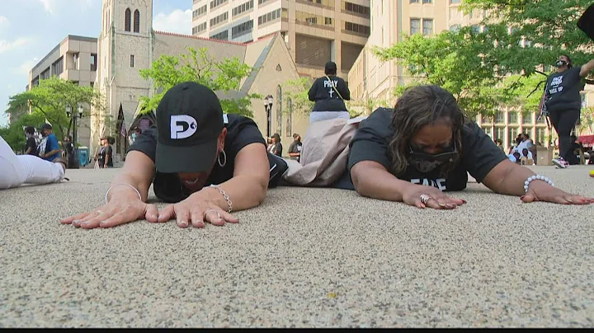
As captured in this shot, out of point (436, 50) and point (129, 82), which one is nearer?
point (436, 50)

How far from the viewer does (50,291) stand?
1269 mm

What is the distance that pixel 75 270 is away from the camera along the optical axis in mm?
1466

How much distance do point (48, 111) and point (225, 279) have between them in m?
47.2

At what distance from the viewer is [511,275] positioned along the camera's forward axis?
4.59ft

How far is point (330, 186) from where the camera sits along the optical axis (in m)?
4.34

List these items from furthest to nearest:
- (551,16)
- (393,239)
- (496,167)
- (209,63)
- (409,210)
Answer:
(209,63) > (551,16) > (496,167) > (409,210) > (393,239)

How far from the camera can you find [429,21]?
40875 millimetres

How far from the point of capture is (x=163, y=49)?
4672 centimetres

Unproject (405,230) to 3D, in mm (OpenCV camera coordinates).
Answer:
(484, 285, 2115)

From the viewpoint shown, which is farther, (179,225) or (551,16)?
(551,16)

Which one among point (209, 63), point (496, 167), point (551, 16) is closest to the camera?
point (496, 167)

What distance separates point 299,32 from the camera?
58.8 metres

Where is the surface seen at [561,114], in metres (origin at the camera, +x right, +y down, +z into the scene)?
(4.58, -0.89, 8.20)

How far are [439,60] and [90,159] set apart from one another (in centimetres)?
3751

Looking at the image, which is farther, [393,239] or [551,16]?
[551,16]

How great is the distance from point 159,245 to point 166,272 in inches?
15.0

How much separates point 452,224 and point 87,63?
2931 inches

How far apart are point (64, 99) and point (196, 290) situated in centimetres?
4658

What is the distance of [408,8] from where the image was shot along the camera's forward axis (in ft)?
132

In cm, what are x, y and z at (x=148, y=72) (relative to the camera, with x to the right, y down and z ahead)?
(-903, -573, 2873)

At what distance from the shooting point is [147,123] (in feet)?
134

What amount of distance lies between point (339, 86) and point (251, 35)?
190 feet
